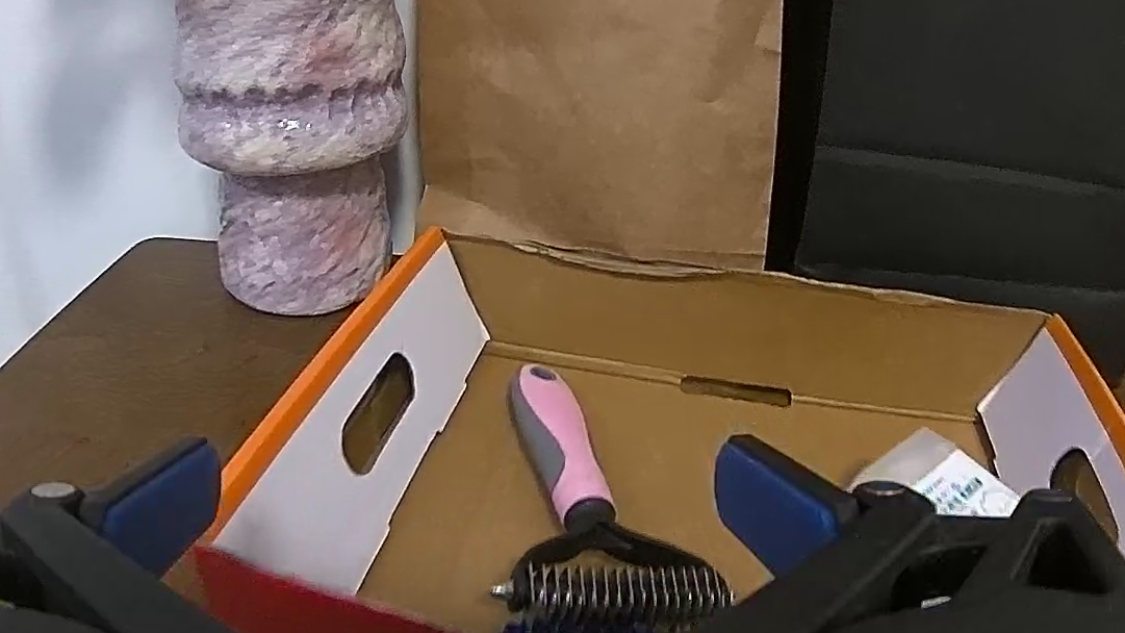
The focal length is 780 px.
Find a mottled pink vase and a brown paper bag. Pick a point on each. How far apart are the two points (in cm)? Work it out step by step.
Mottled pink vase: pixel (296, 99), depth ≈ 37.2 cm
Brown paper bag: pixel (594, 45), depth ≈ 39.0 cm
Difference in the image plane ≈ 15.4 cm
Depth difference = 39.0 - 37.2 = 1.8 cm
Distance = √(difference in the image plane² + depth difference²) = √(15.4² + 1.8²) = 15.5 cm
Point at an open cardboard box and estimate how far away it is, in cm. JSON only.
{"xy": [743, 333], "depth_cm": 36.0}
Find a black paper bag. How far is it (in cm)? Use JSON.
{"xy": [994, 56], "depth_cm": 31.0}
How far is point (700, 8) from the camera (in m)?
0.37
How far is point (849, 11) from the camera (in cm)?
31.9
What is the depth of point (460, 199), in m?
0.45
